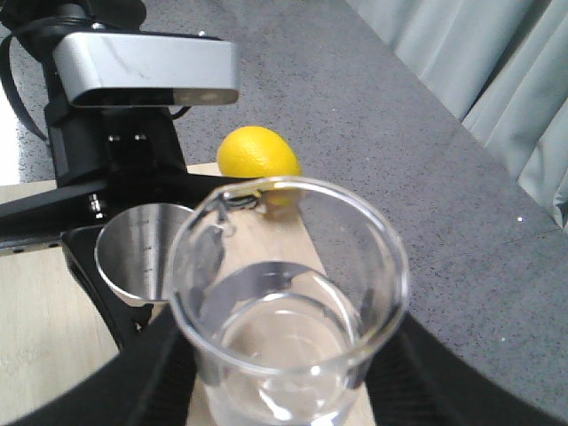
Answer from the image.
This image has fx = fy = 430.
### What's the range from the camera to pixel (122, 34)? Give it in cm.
15.6 centimetres

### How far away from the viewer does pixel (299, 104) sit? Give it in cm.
57.6 centimetres

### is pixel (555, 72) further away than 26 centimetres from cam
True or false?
true

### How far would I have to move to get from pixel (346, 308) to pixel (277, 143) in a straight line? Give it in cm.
29.3 centimetres

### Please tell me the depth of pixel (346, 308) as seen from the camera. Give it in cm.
10.0 centimetres

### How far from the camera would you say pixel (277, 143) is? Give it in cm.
38.2 centimetres

